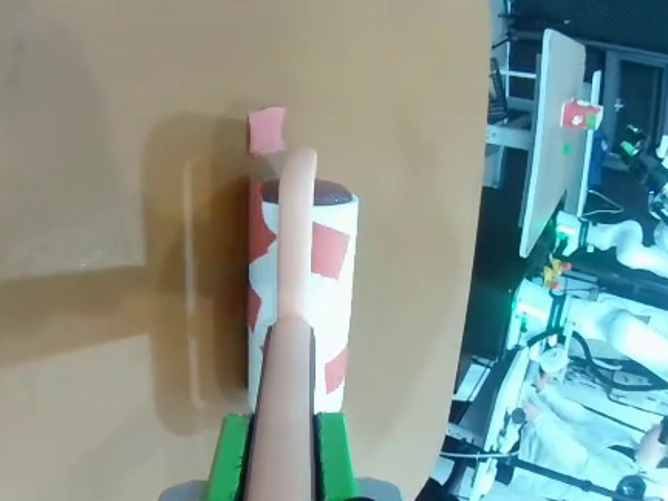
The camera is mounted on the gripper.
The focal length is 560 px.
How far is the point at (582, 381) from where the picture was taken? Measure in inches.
167.9 in or so.
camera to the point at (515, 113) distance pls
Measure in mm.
Its depth is about 2255 mm.
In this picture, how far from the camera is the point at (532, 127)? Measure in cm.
Maybe 130.0 cm.
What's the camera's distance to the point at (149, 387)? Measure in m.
Around 0.202 m.
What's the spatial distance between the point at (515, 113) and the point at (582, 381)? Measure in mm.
Roughly 2893 mm.
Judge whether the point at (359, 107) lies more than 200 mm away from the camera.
yes
